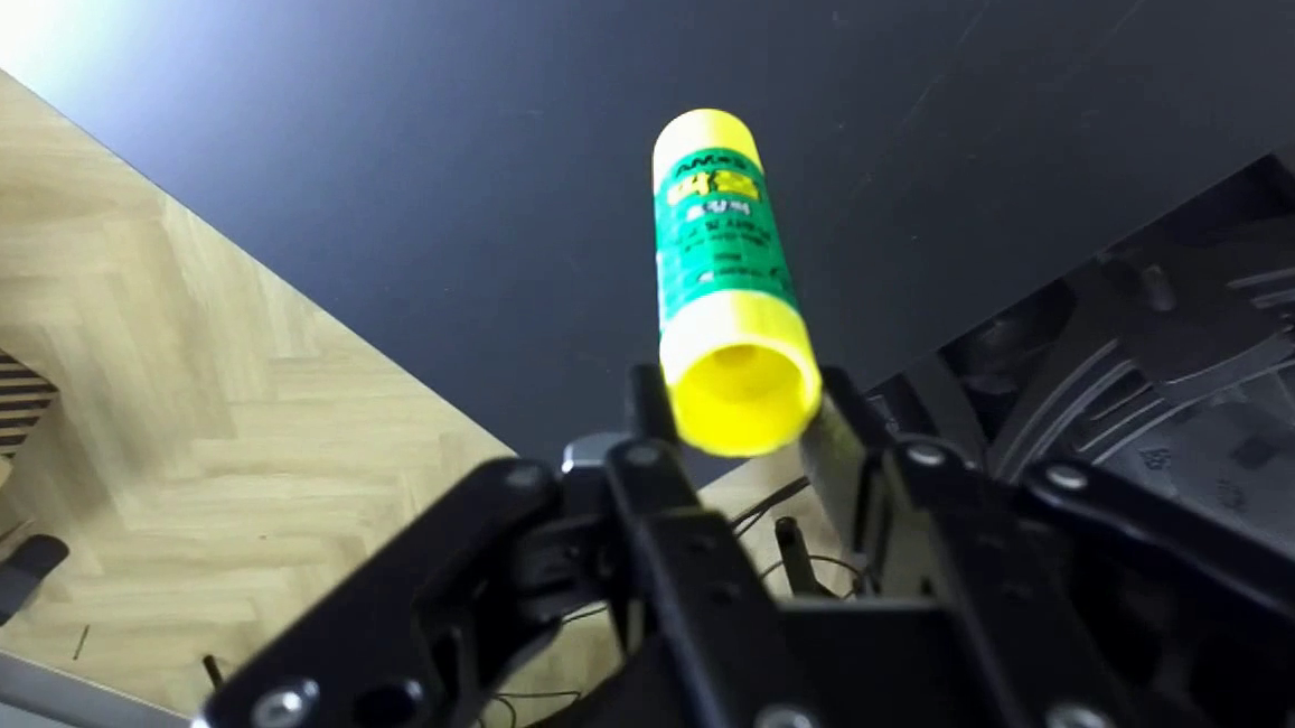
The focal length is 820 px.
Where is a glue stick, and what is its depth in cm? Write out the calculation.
Position in the image: (723, 251)
Edges: (658, 302), (786, 266)
Apparent size = √((786 - 658)² + (302 - 266)²) = 133 px
Actual size ≈ 2.7 cm
Depth = focal length × actual size / apparent size = 820 × 2.7 / 133 = 16.6 cm
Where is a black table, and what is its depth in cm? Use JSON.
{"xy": [410, 190], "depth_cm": 40.3}
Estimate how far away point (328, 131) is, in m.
0.382
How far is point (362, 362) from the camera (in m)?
1.373
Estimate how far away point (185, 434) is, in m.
1.443
